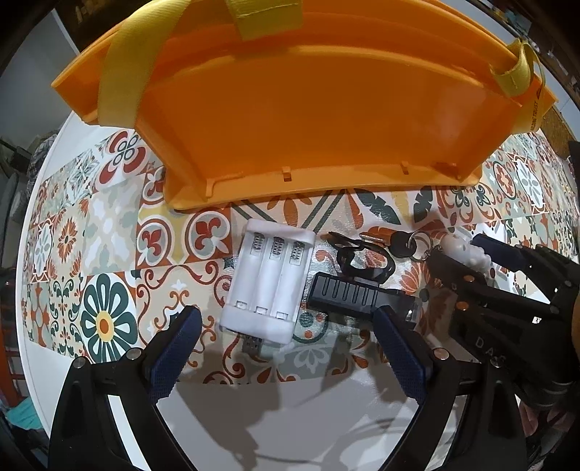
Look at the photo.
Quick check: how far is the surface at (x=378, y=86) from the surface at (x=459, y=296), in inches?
about 4.7 in

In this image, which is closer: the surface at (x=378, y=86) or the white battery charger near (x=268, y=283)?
the surface at (x=378, y=86)

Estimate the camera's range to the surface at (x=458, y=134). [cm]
about 10.7 cm

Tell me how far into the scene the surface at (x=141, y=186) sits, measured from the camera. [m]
about 0.182 m

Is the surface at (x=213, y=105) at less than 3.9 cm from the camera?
no

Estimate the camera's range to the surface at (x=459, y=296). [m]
about 0.099 m

